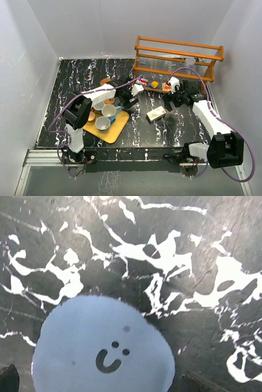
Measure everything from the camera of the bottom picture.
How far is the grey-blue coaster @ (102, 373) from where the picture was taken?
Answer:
173 millimeters
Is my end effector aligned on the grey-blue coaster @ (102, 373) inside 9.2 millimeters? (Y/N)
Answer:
N
